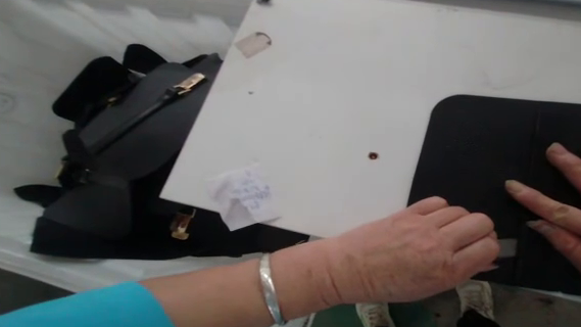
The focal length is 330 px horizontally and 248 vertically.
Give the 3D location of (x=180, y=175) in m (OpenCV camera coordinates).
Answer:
(-0.093, 0.016, 0.327)

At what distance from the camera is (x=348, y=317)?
95.0 cm

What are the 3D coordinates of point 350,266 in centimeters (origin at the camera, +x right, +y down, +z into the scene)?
(4.0, 9.1, 20.6)

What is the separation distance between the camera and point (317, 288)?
0.663 ft

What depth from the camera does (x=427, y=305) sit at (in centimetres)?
91.1

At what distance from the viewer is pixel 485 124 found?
0.816ft

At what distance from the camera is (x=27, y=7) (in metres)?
0.654

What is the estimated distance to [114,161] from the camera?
0.476 metres

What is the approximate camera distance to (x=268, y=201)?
0.947 ft

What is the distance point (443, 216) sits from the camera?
202 mm

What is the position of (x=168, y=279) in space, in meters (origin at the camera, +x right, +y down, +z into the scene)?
(-0.068, 0.092, 0.209)

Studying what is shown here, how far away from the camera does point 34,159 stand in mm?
752
